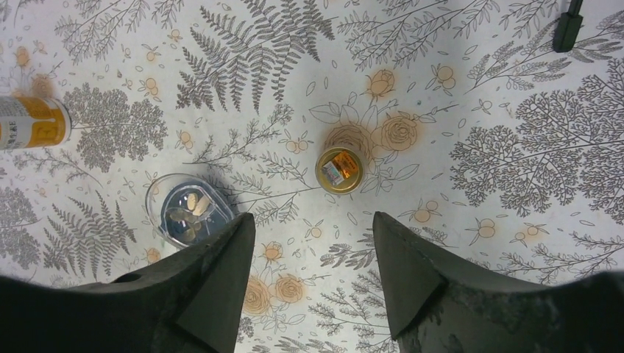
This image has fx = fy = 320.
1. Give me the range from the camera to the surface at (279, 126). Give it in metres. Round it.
About 0.27 metres.
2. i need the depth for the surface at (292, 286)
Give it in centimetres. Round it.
About 29 centimetres.
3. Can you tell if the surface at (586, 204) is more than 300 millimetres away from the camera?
No.
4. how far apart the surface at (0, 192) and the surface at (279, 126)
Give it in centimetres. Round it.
About 38 centimetres.
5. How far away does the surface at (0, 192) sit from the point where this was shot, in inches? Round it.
About 15 inches.
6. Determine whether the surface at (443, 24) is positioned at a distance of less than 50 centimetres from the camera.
Yes.
